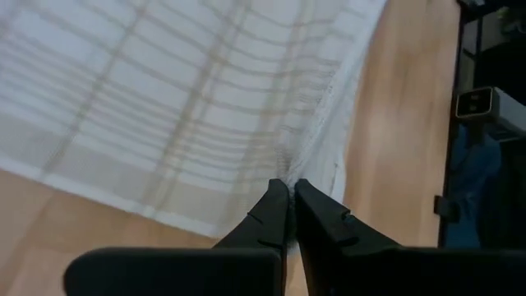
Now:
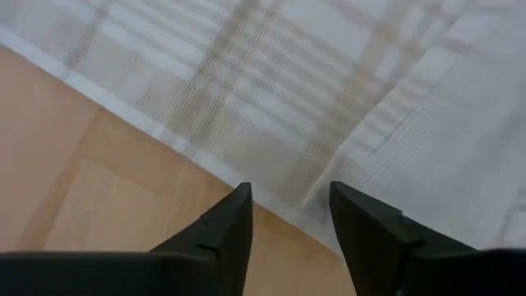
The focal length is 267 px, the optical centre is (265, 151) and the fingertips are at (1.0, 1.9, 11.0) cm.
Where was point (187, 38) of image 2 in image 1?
[150, 144]
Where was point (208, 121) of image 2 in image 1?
[167, 192]
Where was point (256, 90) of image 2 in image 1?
[197, 168]
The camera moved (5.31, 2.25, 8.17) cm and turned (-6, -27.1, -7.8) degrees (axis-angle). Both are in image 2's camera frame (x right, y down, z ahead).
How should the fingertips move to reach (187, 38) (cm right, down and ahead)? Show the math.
Same point in image 1: (150, 144)
Lens distortion: small
With the camera's turn undone = (150, 144) rotated by (6, 27.1, 7.8) degrees = (286, 111)
Parallax in x = 286 - 187 = 99 px
Pixels from centre = 286 - 265 = 21 px
Depth = (focal length · move right - pixels from centre · move ahead) / parallax = (267 · 5.31 - 21 · 8.17) / 99 = (1417.77 - 171.57) / 99 = 1246.2 / 99 = 12.6 cm
Right of the camera = (x - centre x) · depth / focal length = (187 - 265) · 12.6 / 267 = -3.7 cm
Down from the camera = (y - centre y) · depth / focal length = (38 - 151) · 12.6 / 267 = -5.3 cm
Offset = (right, down, depth) - fingertips = (-3.7, -5.3, 12.6) - (1.0, 1.9, 11.0) = (-4.7, -7.2, 1.6) cm
Would the fingertips close on that exact spot? no
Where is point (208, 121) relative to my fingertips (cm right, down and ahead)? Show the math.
Same point in image 1: (167, 192)
Lens distortion: small
With the camera's turn undone = (167, 192) rotated by (6, 27.1, 7.8) degrees = (295, 157)
Parallax in x = 295 - 208 = 87 px
Pixels from centre = 295 - 265 = 30 px
Depth = (focal length · move right - pixels from centre · move ahead) / parallax = (267 · 5.31 - 30 · 8.17) / 87 = (1417.77 - 245.1) / 87 = 1172.67 / 87 = 13.5 cm
Right of the camera = (x - centre x) · depth / focal length = (208 - 265) · 13.5 / 267 = -2.9 cm
Down from the camera = (y - centre y) · depth / focal length = (121 - 151) · 13.5 / 267 = -1.5 cm
Offset = (right, down, depth) - fingertips = (-2.9, -1.5, 13.5) - (1.0, 1.9, 11.0) = (-3.9, -3.4, 2.5) cm
Would the fingertips close on that exact spot? no
